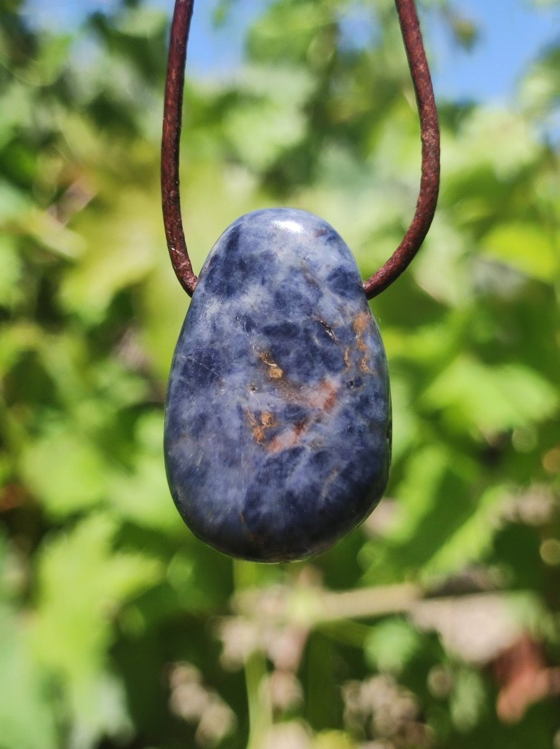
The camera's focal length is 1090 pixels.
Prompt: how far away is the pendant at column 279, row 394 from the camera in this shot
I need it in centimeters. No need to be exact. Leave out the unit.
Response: 11

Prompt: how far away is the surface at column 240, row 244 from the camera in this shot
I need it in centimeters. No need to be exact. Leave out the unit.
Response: 12

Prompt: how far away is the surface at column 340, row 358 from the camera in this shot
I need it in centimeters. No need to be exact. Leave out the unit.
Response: 11

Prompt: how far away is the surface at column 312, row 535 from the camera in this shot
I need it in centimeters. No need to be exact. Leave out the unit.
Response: 11

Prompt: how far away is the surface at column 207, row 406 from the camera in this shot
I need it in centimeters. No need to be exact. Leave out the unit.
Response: 11

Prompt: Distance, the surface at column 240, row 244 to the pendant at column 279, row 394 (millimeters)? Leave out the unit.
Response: 17

